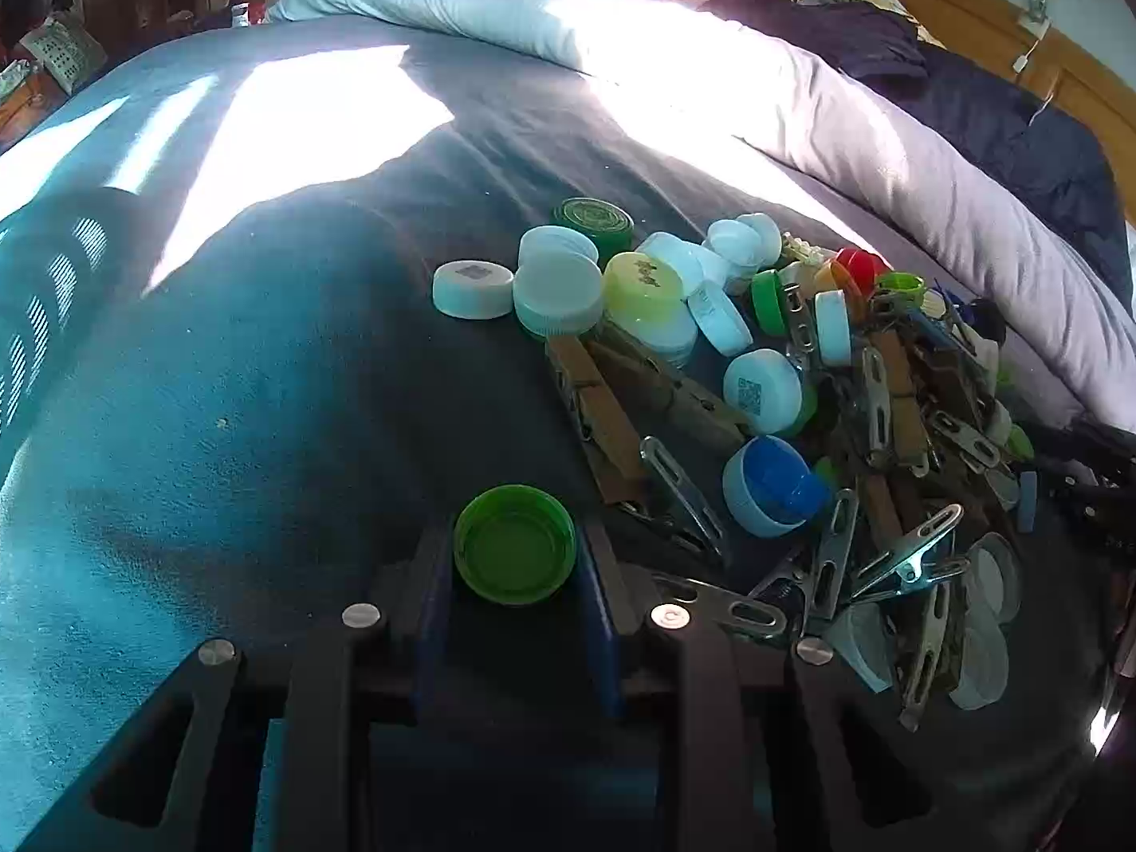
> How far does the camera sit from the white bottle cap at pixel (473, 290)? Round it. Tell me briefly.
0.16 m from the camera.
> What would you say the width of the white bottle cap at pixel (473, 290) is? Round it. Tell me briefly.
Something like 0.03 m.
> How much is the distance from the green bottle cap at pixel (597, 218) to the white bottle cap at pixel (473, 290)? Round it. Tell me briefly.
That's roughly 0.09 m.
